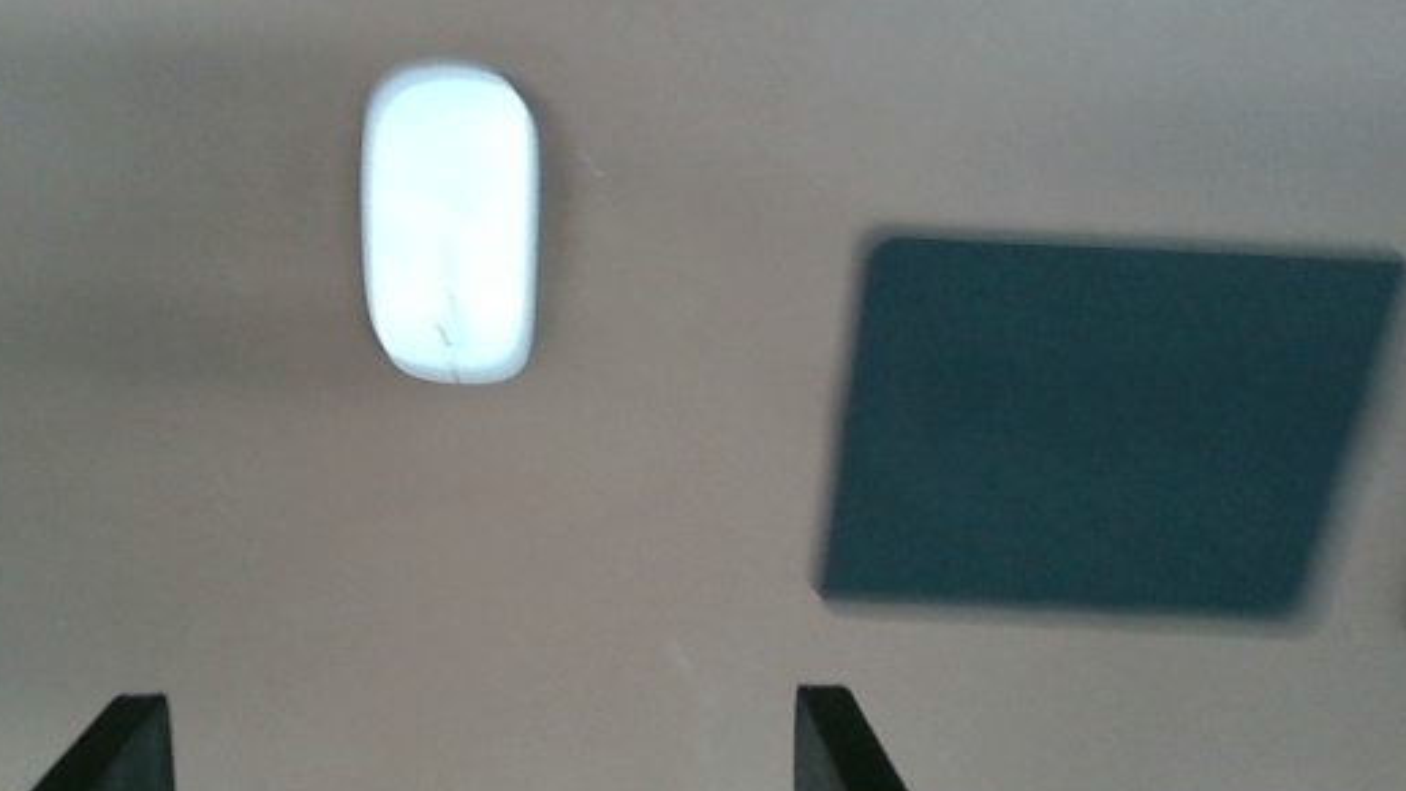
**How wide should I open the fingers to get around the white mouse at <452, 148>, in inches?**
approximately 2.5 in

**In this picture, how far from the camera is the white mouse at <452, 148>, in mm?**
approximately 369 mm

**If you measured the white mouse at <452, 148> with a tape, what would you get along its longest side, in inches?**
approximately 4.6 in

